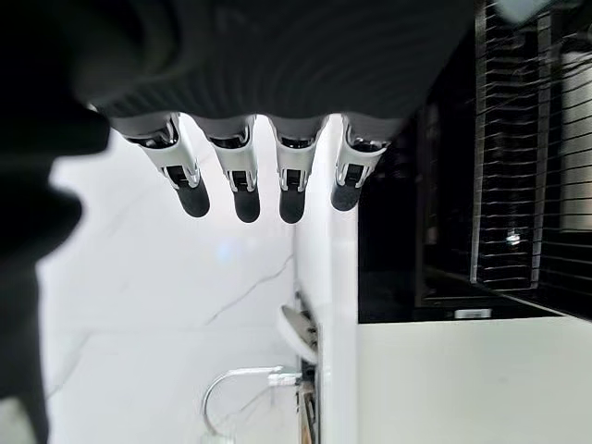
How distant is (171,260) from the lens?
1.982ft

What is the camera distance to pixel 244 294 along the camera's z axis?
0.61m

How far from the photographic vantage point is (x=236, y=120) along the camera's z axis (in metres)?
0.07

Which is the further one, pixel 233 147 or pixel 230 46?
pixel 233 147

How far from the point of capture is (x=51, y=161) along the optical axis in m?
0.07

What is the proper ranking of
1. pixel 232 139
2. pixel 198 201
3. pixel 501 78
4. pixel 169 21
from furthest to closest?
pixel 501 78 > pixel 198 201 > pixel 232 139 > pixel 169 21

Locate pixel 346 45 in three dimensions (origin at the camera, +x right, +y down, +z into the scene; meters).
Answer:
(0.010, -0.030, 0.047)

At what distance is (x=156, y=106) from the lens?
0.208 feet

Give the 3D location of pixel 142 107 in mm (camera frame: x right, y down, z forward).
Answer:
(-31, -28, 65)

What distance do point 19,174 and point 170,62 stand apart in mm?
49

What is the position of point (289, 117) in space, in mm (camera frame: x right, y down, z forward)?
(2, -27, 66)

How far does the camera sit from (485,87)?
0.42 meters

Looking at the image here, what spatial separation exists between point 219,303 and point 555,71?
677mm

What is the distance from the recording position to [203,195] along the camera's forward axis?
14.6 cm

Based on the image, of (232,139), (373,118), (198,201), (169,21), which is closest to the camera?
(169,21)

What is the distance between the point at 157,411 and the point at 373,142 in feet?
2.29

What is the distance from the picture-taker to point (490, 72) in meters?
0.42

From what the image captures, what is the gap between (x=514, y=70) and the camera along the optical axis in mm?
416

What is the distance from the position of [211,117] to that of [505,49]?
1.762ft

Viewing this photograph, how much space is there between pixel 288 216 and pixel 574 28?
1.799 feet

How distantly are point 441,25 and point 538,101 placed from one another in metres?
0.53

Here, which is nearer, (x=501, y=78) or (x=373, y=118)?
(x=373, y=118)

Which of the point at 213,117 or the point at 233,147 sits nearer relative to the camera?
the point at 213,117
